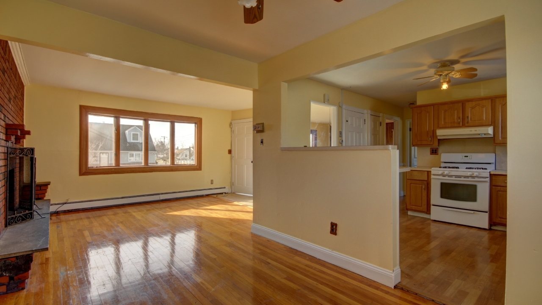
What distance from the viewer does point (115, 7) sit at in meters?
2.24

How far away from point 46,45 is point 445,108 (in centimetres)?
555

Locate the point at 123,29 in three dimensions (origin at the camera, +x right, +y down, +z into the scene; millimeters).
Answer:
(-1480, -1241, 2531)

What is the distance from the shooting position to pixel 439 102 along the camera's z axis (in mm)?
4535

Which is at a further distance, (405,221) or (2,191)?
(405,221)

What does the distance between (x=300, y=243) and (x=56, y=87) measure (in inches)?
208

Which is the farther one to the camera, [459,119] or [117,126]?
[117,126]

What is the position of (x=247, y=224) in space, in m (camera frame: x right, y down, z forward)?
(-0.39, 1.18, 4.13)

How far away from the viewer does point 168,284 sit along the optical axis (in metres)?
2.22

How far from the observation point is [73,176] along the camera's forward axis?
4957 mm

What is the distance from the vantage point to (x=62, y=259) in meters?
2.74

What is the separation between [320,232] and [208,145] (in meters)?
4.83

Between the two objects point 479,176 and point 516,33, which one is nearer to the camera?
point 516,33

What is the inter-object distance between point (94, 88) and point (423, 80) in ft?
19.6

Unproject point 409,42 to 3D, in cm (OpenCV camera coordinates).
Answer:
(116, -92, 211)

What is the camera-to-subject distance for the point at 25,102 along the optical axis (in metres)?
4.48

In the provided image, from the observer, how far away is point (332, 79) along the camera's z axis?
415cm

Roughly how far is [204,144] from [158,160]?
124cm

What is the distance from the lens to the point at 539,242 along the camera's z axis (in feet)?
5.04

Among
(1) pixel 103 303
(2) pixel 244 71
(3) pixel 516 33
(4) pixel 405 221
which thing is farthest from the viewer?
(4) pixel 405 221

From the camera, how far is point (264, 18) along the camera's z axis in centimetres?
241

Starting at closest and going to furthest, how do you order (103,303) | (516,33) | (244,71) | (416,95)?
(516,33) → (103,303) → (244,71) → (416,95)

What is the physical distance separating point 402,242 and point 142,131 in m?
5.69
